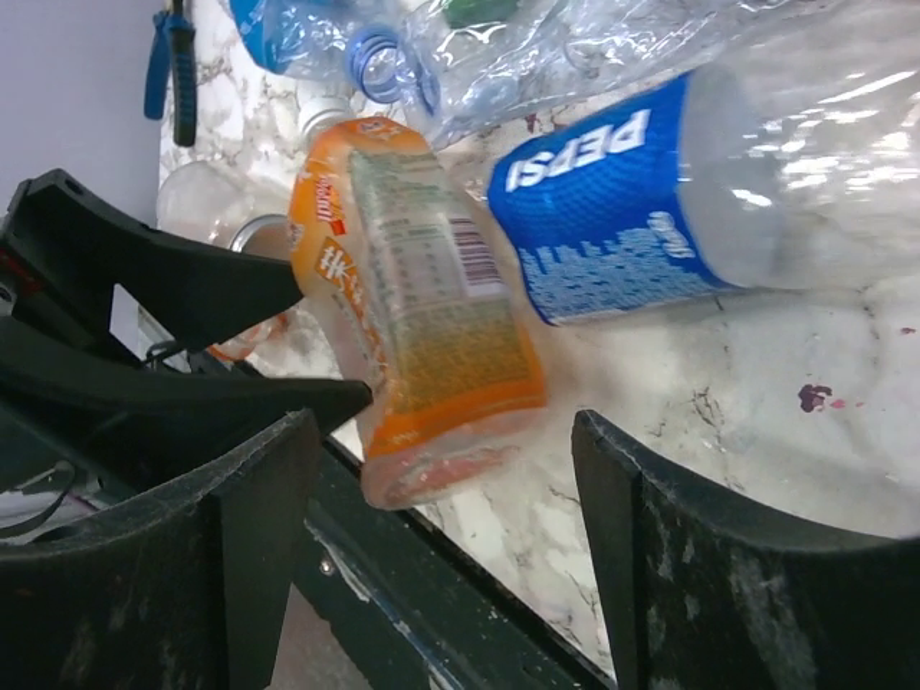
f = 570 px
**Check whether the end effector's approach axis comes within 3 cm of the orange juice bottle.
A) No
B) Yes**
B

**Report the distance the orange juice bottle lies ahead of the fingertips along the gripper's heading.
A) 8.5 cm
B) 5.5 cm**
B

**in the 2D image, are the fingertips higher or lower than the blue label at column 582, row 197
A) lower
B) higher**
A

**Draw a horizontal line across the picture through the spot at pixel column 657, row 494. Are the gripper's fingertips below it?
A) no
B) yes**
A

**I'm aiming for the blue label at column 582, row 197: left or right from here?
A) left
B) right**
B

